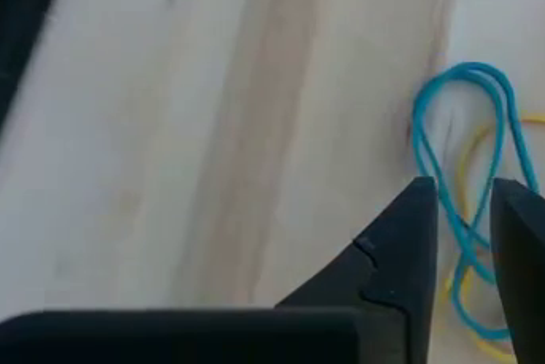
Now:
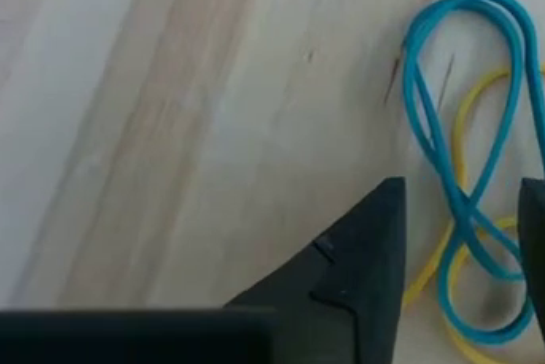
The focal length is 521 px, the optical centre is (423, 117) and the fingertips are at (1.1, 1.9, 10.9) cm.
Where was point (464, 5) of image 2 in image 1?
[457, 76]
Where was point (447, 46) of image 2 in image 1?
[446, 112]
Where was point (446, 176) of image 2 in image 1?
[451, 211]
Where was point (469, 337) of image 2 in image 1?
[482, 336]
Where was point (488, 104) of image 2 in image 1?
[482, 152]
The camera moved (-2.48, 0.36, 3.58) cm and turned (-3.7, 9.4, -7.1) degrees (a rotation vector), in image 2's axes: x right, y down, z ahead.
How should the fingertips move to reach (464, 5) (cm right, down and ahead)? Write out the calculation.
In image 1: (457, 76)
Lens distortion: small
Corrected for the turn = (457, 76) rotated by (3.7, -9.4, 7.1) degrees = (378, 41)
Parallax in x = 378 − 464 = -86 px
Pixels from centre = 378 − 423 = -45 px
Depth = (focal length × move right − pixels from centre × move ahead) ÷ parallax = (521 × (-2.48) − (-45) × 3.58) ÷ (-86) = (-1292.08 − (-161.1)) ÷ (-86) = -1130.98 ÷ (-86) = 13.2 cm
Right of the camera = (x − centre x) × depth ÷ focal length = (464 − 423) × 13.2 ÷ 521 = 1.0 cm
Down from the camera = (y − centre y) × depth ÷ focal length = (5 − 117) × 13.2 ÷ 521 = -2.8 cm
Offset = (right, down, depth) − fingertips = (1.0, -2.8, 13.2) − (1.1, 1.9, 10.9) = (-0.1, -4.7, 2.3) cm
Between the fingers? no
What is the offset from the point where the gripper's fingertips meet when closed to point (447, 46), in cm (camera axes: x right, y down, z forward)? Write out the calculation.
In image 1: (446, 112)
Lens distortion: small
Corrected for the turn = (446, 112) rotated by (3.7, -9.4, 7.1) degrees = (363, 76)
Parallax in x = 363 − 447 = -84 px
Pixels from centre = 363 − 423 = -60 px
Depth = (focal length × move right − pixels from centre × move ahead) ÷ parallax = (521 × (-2.48) − (-60) × 3.58) ÷ (-84) = (-1292.08 − (-214.8)) ÷ (-84) = -1077.28 ÷ (-84) = 12.8 cm
Right of the camera = (x − centre x) × depth ÷ focal length = (447 − 423) × 12.8 ÷ 521 = 0.6 cm
Down from the camera = (y − centre y) × depth ÷ focal length = (46 − 117) × 12.8 ÷ 521 = -1.7 cm
Offset = (right, down, depth) − fingertips = (0.6, -1.7, 12.8) − (1.1, 1.9, 10.9) = (-0.5, -3.6, 1.9) cm
Between the fingers? no
